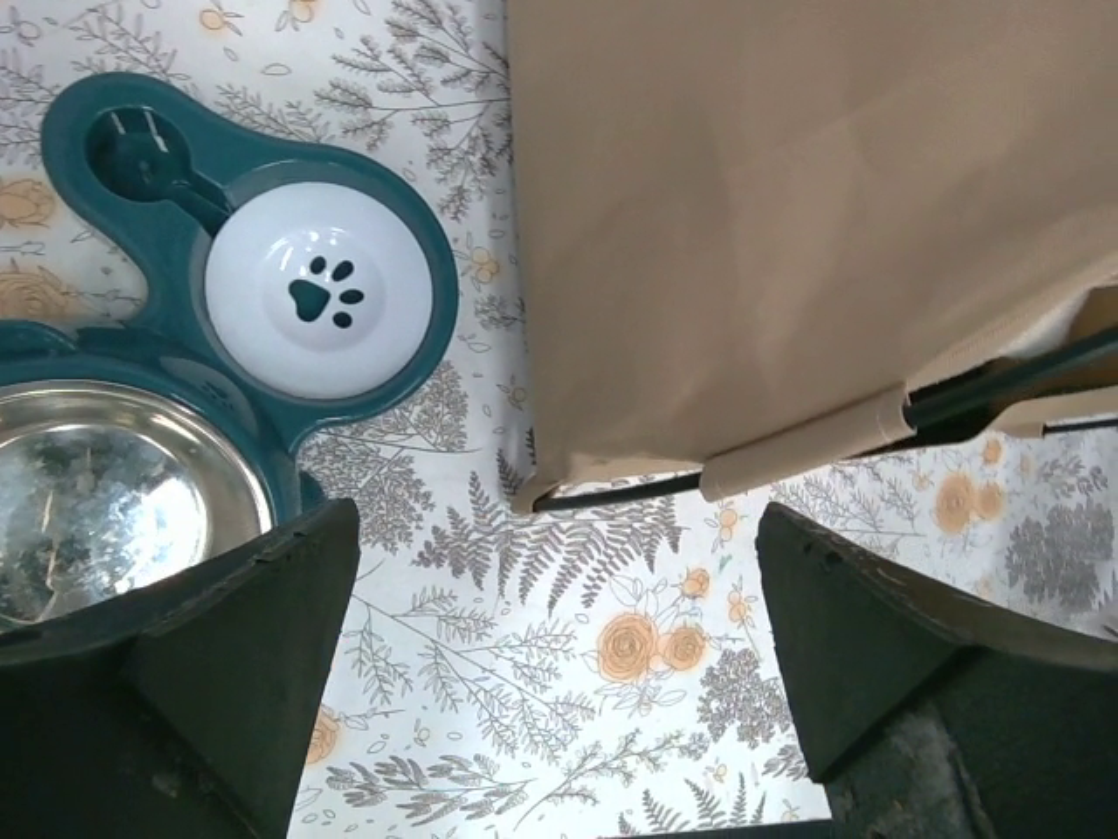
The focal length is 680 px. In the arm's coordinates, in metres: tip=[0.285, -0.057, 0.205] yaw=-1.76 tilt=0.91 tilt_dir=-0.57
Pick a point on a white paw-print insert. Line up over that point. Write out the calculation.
White paw-print insert: at (320, 296)
Where the gripper would land: (381, 450)
Error right in the picture ≈ -0.029 m
Error up in the picture ≈ 0.069 m
Picture right, in the arm's axes = (cos(yaw), sin(yaw)) = (cos(-1.76), sin(-1.76)) = (-0.188, -0.982)
Picture up, in the arm's axes = (-sin(yaw), cos(yaw)) = (0.982, -0.188)
Move = error right × picture right + error up × picture up = -0.029 × (-0.188, -0.982) + 0.069 × (0.982, -0.188) = (0.073, 0.016) m
Goal = tip + move = (0.285, -0.057) + (0.073, 0.016) = (0.358, -0.041) m
Distance to move = √(0.073² + 0.016²) = 0.075 m
Lined up before the move (within 0.02 m)? 0.075 ≥ 0.02, so no
